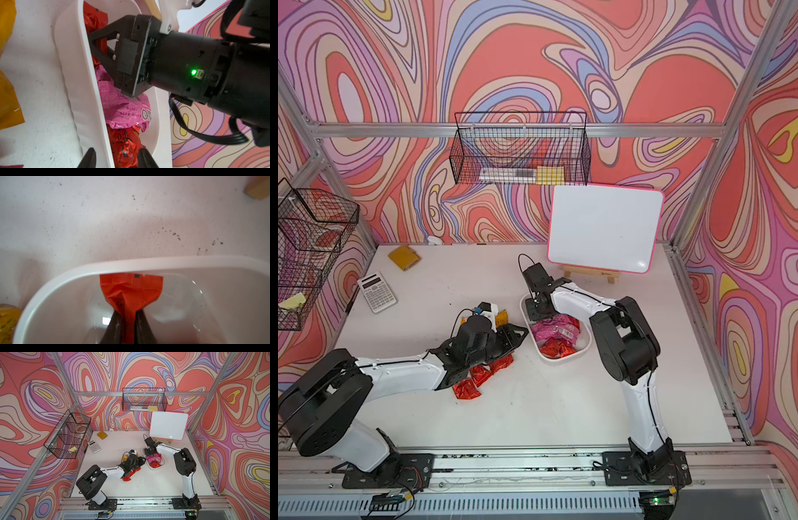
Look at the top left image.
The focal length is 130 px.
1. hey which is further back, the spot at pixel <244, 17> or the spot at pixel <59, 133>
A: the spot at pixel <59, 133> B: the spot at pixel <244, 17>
A
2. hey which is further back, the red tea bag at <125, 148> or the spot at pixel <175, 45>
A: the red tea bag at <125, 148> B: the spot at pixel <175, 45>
A
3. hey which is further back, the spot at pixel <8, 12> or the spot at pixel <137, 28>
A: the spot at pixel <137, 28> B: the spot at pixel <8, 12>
A
